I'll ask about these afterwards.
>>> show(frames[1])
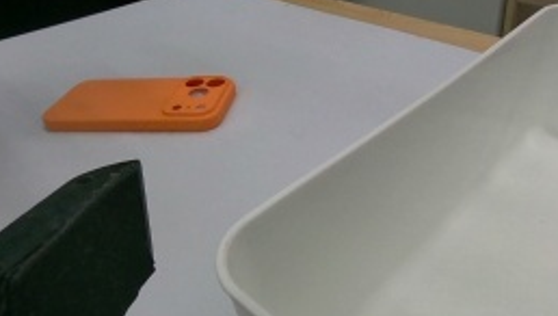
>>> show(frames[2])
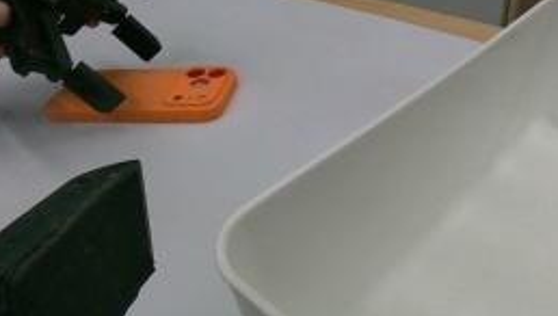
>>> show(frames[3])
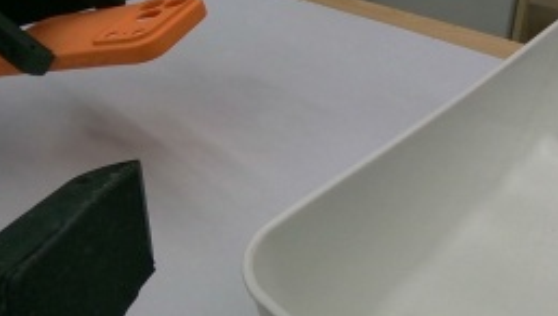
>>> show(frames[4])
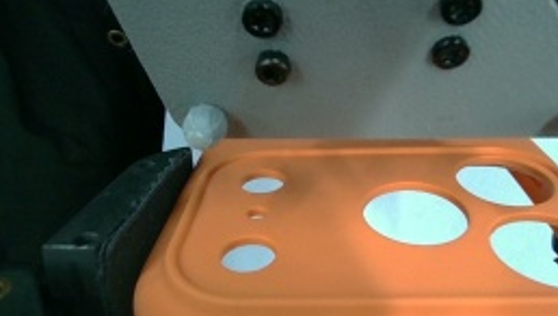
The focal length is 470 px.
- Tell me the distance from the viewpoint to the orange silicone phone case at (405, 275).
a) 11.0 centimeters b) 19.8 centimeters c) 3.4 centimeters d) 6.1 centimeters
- d
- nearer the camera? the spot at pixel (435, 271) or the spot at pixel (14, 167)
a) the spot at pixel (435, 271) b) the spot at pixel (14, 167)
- a
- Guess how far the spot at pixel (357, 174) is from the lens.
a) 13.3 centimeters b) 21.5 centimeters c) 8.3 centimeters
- c
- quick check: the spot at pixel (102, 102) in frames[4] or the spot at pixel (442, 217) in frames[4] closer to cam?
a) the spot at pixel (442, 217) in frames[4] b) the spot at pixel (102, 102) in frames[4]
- a
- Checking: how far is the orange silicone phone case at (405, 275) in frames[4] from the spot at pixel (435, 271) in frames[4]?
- 0.4 centimeters
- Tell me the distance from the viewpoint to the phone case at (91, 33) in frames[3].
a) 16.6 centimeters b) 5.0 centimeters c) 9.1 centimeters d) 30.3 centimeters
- d
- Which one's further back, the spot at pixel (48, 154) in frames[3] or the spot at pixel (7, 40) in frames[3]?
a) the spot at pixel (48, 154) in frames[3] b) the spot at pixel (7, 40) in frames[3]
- a
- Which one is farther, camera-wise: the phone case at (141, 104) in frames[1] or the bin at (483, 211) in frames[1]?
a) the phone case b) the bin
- a
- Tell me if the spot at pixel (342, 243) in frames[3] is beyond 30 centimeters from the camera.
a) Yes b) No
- b
